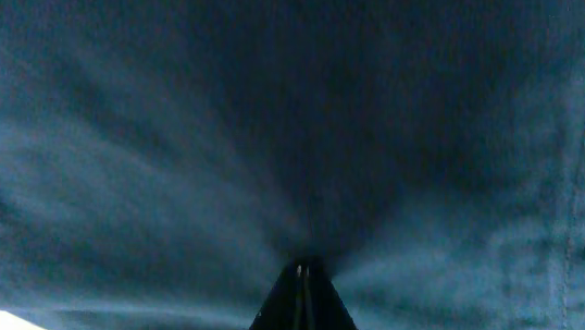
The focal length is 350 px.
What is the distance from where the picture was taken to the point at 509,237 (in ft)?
0.28

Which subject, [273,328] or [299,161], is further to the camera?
[299,161]

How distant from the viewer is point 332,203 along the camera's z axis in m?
0.09

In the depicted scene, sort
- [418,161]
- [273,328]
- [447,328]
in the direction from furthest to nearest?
[447,328] > [418,161] > [273,328]

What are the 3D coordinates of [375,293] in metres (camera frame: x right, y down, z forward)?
(0.024, 0.038, 0.104)

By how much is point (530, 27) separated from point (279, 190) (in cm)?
6.6

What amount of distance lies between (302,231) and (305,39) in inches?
2.00

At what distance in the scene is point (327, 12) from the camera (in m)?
0.07

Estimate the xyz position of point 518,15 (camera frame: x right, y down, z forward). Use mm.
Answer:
(43, -28, 64)

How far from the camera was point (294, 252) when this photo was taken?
10.2 centimetres

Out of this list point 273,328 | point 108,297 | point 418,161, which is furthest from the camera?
point 108,297

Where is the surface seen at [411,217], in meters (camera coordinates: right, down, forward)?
(0.031, 0.013, 0.090)

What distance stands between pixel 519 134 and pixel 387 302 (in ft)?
0.20

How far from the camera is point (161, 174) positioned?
101 mm

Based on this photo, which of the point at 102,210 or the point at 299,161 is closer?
the point at 299,161

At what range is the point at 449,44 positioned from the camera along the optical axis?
0.07 meters

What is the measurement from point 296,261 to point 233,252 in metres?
0.02

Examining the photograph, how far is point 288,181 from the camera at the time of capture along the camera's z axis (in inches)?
3.64

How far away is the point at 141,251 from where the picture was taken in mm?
117

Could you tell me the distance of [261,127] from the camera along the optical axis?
0.286 ft

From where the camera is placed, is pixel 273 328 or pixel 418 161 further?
pixel 418 161

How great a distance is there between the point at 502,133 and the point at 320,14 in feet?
0.16

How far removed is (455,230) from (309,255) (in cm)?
4.0
